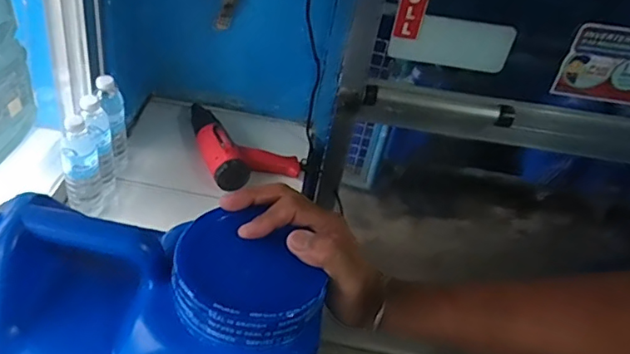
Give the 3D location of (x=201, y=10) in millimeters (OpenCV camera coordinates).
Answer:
(-239, -351, 1119)

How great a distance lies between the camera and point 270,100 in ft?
4.128

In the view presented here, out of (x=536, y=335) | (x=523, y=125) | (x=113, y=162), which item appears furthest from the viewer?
(x=523, y=125)

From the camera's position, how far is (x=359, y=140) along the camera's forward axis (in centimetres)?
228.1

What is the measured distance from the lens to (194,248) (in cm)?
42.2

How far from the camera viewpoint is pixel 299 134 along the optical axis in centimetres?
124.9

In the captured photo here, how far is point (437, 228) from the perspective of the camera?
7.748ft

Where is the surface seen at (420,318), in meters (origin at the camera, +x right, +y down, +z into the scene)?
(0.085, 0.118, 0.479)

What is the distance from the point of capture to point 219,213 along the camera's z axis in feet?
1.477

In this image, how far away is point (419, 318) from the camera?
48.0 cm

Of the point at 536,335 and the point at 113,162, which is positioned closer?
the point at 536,335

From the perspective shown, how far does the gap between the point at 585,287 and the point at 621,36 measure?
2.525 ft

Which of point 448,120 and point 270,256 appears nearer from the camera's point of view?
point 270,256

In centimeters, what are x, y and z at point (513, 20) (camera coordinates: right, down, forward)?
(77.3, -62.6, 228.5)

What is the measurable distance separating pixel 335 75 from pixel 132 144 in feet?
1.505

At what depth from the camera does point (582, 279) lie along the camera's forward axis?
46.2 cm

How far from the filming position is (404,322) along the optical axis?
1.581 feet

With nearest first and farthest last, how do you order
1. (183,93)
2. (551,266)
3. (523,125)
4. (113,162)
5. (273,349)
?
(273,349), (113,162), (523,125), (183,93), (551,266)

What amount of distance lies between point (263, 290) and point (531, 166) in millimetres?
1859

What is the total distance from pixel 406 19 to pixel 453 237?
4.734 feet

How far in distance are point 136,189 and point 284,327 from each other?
729 millimetres

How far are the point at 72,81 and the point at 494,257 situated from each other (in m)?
1.819

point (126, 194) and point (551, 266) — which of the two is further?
point (551, 266)
